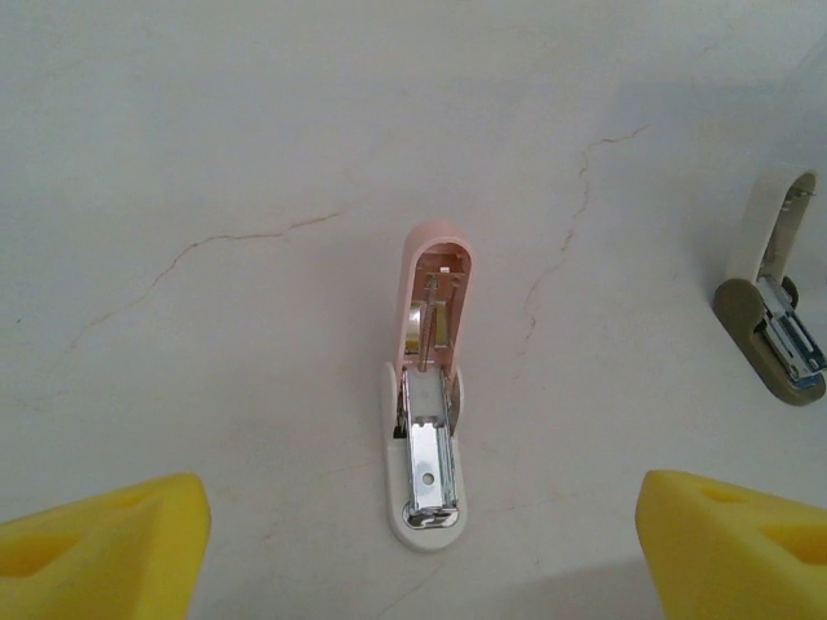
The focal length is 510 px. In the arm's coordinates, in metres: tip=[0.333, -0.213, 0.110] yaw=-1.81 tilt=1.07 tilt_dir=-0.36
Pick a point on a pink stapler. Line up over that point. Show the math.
Pink stapler: at (433, 323)
Where the gripper would land: (363, 571)
Offset right in the image ~ 0.015 m
Offset up in the image ~ 0.074 m
Image right, in the arm's axes = (cos(yaw), sin(yaw)) = (cos(-1.81), sin(-1.81)) = (-0.237, -0.972)
Image up, in the arm's axes = (-sin(yaw), cos(yaw)) = (0.972, -0.237)
Move = offset right * image right + offset up * image up = 0.015 * (-0.237, -0.972) + 0.074 * (0.972, -0.237) = (0.068, -0.032) m
Target = tip + move = (0.333, -0.213) + (0.068, -0.032) = (0.401, -0.245) m
Distance to move = sqrt(0.068**2 + (-0.032)**2) = 0.075 m
Lined up to begin with (within 0.02 m)? 0.075 >= 0.02, so no
